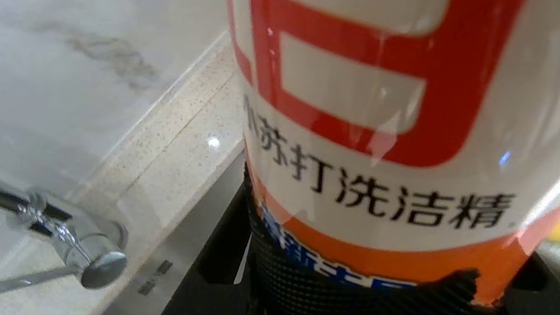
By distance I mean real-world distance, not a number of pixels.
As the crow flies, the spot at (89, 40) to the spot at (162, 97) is 11 cm.
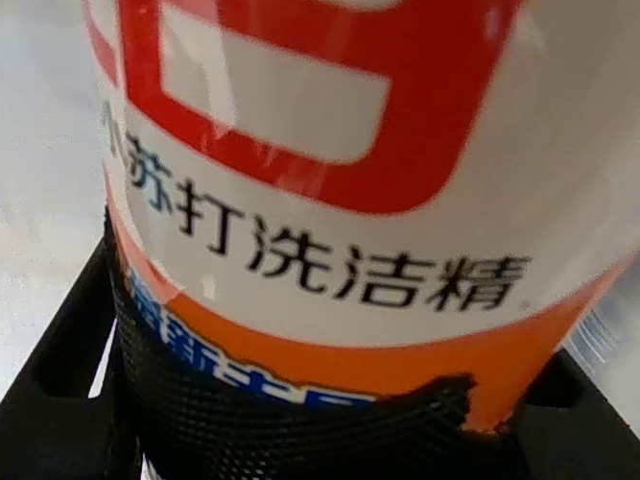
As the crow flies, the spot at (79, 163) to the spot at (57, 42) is 11 cm.
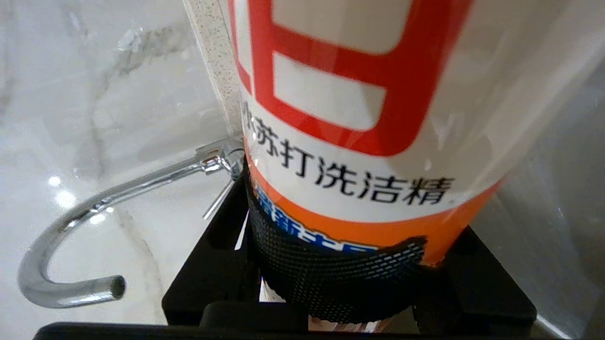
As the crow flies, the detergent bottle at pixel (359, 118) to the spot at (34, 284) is 40 cm.
